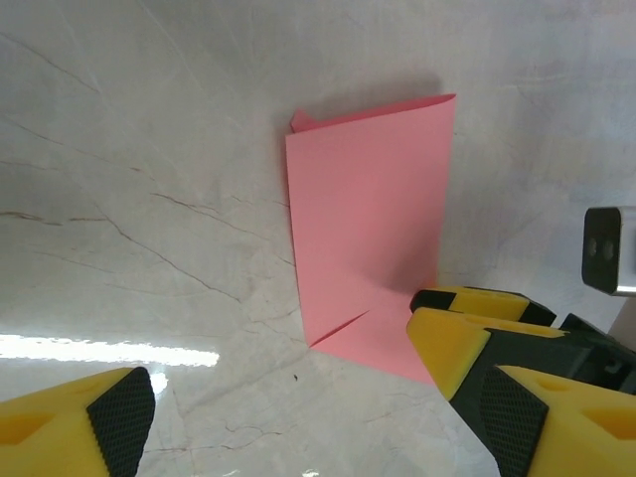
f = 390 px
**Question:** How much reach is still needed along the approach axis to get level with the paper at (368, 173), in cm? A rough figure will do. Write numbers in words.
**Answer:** Eleven centimetres.

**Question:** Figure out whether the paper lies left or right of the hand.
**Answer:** Right.

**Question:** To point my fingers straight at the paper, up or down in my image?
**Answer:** Up.

